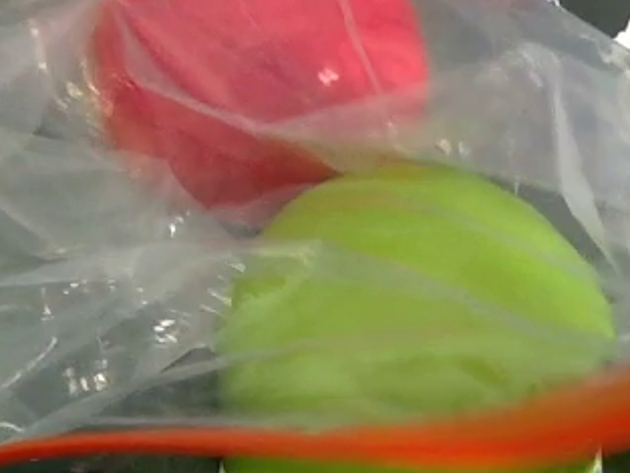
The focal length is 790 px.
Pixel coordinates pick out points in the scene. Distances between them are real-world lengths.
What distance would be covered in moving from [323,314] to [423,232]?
0.02 metres

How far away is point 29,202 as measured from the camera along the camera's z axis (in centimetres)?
19.9

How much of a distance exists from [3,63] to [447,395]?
135 mm

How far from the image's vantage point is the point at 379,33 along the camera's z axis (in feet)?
0.60

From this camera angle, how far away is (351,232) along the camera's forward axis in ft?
0.46

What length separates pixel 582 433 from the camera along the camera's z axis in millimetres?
104

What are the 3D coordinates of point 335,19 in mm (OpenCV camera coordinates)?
(5, -49, 180)

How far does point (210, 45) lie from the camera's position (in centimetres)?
17.6

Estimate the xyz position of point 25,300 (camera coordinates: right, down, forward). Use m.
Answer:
(-0.071, 0.016, 0.206)

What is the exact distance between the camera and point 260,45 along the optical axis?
0.18m

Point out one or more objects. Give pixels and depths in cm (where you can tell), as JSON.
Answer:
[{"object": "green fruit", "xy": [415, 355], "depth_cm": 12.2}, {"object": "orange-red zip strip", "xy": [387, 433]}]

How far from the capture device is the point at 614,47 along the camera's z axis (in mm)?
271

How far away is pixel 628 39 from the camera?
11.03 inches
